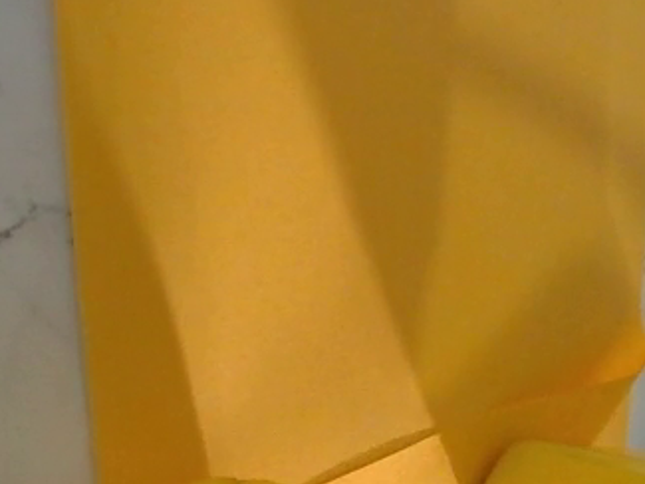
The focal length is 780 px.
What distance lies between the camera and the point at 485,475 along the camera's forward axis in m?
0.120

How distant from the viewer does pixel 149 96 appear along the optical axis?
0.078m

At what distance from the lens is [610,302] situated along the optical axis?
0.434 feet

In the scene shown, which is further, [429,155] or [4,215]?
[429,155]

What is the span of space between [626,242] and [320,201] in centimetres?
6.3

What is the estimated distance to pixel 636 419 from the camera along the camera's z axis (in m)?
0.145

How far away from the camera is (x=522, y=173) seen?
0.373 ft

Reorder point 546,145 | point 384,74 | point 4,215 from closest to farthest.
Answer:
point 4,215, point 384,74, point 546,145

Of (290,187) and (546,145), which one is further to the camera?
(546,145)

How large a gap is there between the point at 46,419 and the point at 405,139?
5.4 cm

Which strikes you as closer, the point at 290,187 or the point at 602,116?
the point at 290,187

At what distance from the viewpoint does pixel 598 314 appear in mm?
131

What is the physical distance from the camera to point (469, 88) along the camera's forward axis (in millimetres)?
105

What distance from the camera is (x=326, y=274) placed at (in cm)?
9.5

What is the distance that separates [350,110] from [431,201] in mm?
18

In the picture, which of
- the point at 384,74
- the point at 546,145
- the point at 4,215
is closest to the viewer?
the point at 4,215

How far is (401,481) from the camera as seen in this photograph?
0.357 ft

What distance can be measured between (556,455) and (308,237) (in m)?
0.051

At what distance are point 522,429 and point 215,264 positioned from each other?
0.206 feet

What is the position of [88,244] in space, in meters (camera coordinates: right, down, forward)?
(-0.024, 0.000, 0.076)

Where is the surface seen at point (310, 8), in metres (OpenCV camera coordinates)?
(-0.002, -0.026, 0.088)

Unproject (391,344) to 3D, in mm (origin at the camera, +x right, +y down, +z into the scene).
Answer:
(9, 14, 103)
